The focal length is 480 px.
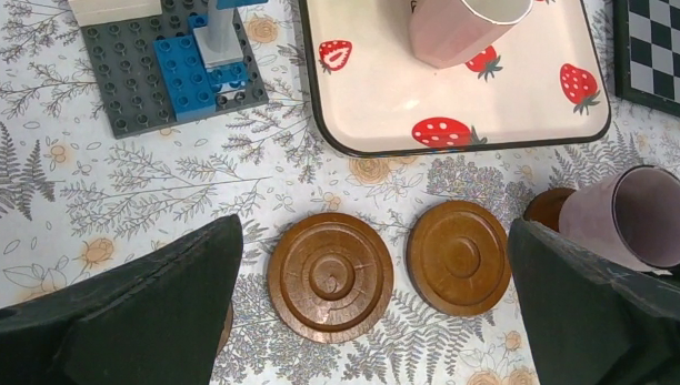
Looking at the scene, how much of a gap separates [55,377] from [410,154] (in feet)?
1.316

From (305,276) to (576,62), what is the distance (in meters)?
0.409

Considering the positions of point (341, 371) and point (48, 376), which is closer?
point (48, 376)

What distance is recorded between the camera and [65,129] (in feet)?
1.276

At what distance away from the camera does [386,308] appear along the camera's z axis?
418 millimetres

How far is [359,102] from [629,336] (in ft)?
1.302

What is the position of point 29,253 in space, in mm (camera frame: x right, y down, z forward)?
(-225, 44, 367)

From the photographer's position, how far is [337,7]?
18.52 inches

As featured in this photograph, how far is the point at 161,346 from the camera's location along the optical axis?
0.098 metres

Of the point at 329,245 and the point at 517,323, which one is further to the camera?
the point at 517,323

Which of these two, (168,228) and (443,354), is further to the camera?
(443,354)

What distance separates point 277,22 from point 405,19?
134 mm

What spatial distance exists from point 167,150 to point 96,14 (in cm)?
11.9

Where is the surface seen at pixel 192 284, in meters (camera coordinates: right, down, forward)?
(-0.033, 0.021, 0.114)

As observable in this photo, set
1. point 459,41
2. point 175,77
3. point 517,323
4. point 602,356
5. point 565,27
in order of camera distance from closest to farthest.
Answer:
point 602,356, point 175,77, point 459,41, point 517,323, point 565,27

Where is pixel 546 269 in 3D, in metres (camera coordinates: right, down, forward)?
(0.052, 0.019, 0.116)

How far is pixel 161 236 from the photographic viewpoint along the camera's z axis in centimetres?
39.2

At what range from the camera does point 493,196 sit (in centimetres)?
48.2

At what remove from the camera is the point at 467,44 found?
1.365 feet

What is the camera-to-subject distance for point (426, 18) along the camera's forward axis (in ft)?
1.399

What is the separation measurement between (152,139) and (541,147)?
0.392 metres

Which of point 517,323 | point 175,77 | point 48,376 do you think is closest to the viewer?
point 48,376

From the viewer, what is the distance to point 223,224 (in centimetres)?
13.7
